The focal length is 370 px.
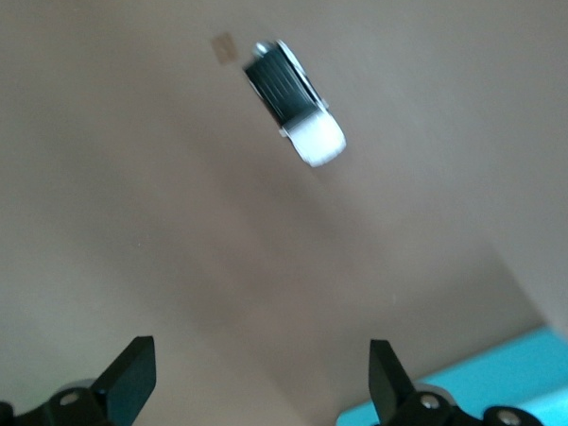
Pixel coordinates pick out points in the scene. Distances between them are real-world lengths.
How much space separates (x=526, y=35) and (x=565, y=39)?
0.036m

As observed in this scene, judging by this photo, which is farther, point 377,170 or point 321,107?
point 377,170

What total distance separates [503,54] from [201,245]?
39.4cm

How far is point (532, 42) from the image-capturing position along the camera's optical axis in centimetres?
35.7

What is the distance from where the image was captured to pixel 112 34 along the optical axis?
0.410 metres

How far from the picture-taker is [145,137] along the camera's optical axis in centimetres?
43.5

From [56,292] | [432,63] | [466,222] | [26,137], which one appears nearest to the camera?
[432,63]

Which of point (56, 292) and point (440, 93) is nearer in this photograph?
point (440, 93)

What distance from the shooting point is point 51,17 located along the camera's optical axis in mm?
414

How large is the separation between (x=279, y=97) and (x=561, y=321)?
0.418 m

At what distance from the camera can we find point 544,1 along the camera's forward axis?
1.139ft

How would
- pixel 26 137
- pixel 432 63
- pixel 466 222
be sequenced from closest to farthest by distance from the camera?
pixel 432 63, pixel 466 222, pixel 26 137

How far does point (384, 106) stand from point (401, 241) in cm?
15.5

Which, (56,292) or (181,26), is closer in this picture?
(181,26)

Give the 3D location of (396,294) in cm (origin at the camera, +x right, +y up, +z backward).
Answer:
(13.7, -9.9, -44.3)

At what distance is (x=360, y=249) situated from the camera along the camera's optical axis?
43.5 centimetres

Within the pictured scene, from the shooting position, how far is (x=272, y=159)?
423 mm

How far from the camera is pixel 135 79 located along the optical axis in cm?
41.9

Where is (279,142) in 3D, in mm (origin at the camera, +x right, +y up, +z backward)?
(-5, 81, -417)

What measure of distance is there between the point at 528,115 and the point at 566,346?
25.6 centimetres

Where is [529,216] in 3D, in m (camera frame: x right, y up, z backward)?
(0.274, -0.004, -0.399)

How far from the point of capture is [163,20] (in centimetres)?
39.9

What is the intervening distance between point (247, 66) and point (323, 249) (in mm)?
222
